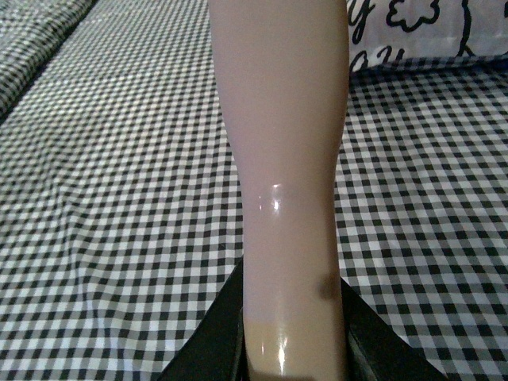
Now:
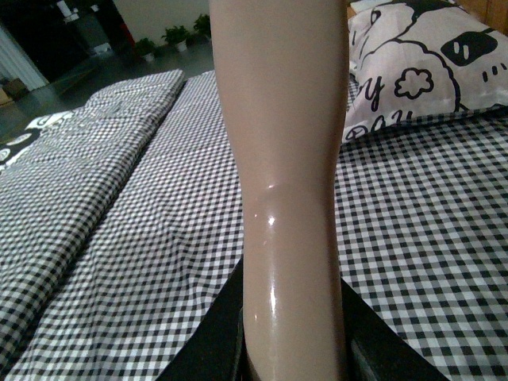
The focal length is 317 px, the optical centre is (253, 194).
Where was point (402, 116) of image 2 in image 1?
[391, 55]
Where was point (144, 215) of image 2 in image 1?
[28, 165]
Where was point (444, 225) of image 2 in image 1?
[436, 213]
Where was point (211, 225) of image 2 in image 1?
[121, 187]
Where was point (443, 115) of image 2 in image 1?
[440, 60]
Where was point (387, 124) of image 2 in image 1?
[370, 64]
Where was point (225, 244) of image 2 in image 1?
[137, 217]
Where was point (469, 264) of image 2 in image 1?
[467, 272]
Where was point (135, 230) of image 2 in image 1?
[11, 187]
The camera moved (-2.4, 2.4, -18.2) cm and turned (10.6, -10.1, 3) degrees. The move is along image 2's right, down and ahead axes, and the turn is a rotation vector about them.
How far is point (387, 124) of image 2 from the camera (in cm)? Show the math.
Same point in image 1: (370, 64)
Lens distortion: small
Corrected for the turn = (370, 64) rotated by (-10.6, 10.1, -3) degrees = (423, 114)
Parallax in x = 423 - 387 = 36 px
Pixels from centre = 423 - 253 = 170 px
Depth = (focal length * move right - pixels from centre * move ahead) / parallax = (317 * (-2.4) - 170 * (-18.2)) / 36 = (-760.8 - (-3094)) / 36 = 2333.2 / 36 = 64.8 cm
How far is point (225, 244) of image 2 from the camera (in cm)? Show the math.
Same point in image 1: (137, 217)
Lens distortion: small
Corrected for the turn = (137, 217) rotated by (-10.6, 10.1, -3) degrees = (197, 280)
Parallax in y = 280 - 244 = 36 px
Pixels from centre = 280 - 194 = 86 px
Depth = (focal length * move down - pixels from centre * move ahead) / parallax = (317 * 2.4 - 86 * (-18.2)) / 36 = (760.8 - (-1565.2)) / 36 = 2326 / 36 = 64.6 cm
